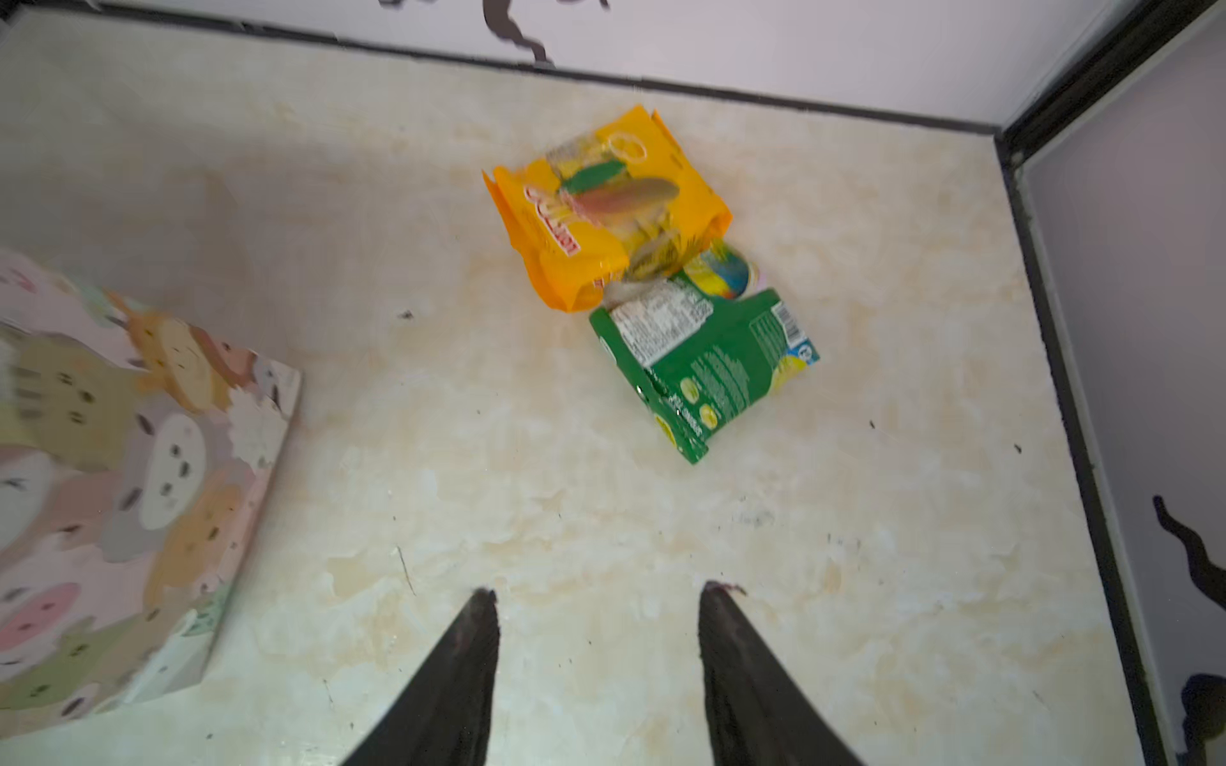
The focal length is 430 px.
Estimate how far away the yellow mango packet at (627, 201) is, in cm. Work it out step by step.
Actual span ~ 15.8 cm
Endpoints: (517, 250), (696, 172)
Span in pixels = sqrt((696 - 517)**2 + (250 - 172)**2) = 195 px
Distance from the camera = focal length * actual span / span in pixels = 430 * 15.8 / 195 = 34.8 cm
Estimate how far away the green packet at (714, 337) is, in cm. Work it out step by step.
Actual span ~ 13.8 cm
Endpoints: (637, 392), (777, 293)
Span in pixels = sqrt((777 - 637)**2 + (392 - 293)**2) = 171 px
Distance from the camera = focal length * actual span / span in pixels = 430 * 13.8 / 171 = 34.7 cm
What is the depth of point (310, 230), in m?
0.402
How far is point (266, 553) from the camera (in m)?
0.311
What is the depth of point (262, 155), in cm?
43.1
